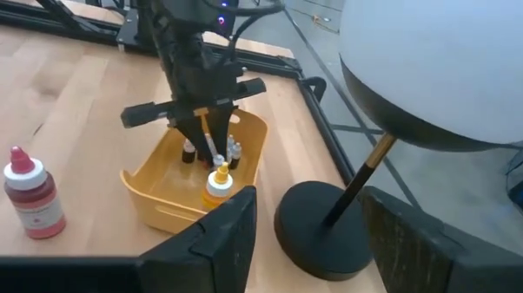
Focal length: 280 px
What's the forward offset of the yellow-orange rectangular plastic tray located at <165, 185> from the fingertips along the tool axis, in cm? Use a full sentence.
Along the tool axis, the yellow-orange rectangular plastic tray located at <165, 185> sits beyond the tool tip by 26 cm.
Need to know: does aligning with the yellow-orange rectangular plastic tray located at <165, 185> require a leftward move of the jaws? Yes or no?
yes
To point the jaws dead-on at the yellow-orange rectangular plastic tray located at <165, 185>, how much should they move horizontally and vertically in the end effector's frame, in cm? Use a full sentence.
To center the yellow-orange rectangular plastic tray located at <165, 185> on the tool axis, the gripper moves 17 cm to the left and 12 cm down.
